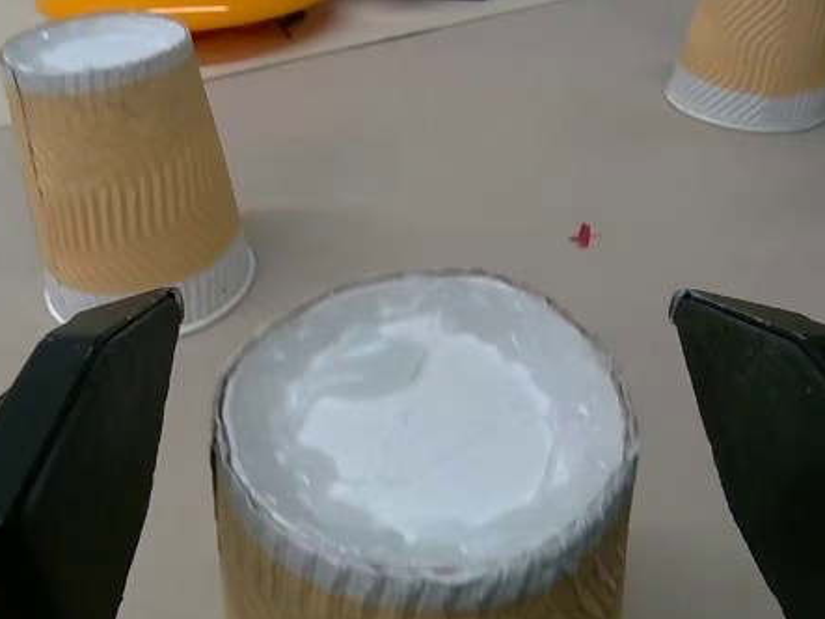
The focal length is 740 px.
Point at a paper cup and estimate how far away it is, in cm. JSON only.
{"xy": [423, 457], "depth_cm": 8.2}
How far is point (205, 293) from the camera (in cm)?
23.1
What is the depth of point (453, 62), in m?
0.405
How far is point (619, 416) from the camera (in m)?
0.087
